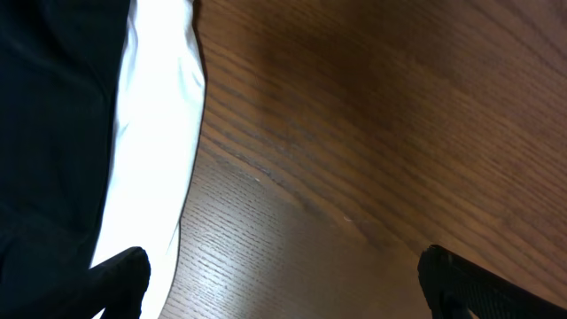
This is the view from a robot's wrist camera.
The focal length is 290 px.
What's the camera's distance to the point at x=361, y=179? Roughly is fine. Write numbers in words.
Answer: Two hundred thirty-one millimetres
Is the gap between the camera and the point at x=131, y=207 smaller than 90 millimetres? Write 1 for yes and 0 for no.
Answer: 0
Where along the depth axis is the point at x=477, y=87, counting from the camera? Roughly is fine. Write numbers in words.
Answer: Two hundred twenty-five millimetres
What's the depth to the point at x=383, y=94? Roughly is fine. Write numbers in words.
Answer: Two hundred twenty-four millimetres
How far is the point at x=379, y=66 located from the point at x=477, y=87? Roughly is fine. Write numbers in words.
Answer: Eighty millimetres
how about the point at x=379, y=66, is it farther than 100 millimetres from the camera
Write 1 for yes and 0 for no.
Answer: 1
